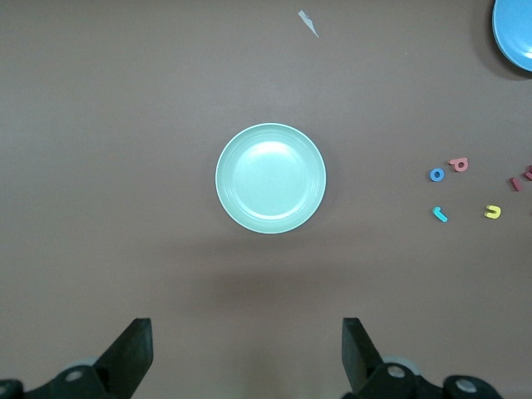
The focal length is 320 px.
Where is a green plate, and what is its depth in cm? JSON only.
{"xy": [272, 178], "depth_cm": 59.6}
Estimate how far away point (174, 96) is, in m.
0.58
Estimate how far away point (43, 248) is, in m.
0.62
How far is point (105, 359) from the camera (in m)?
0.11
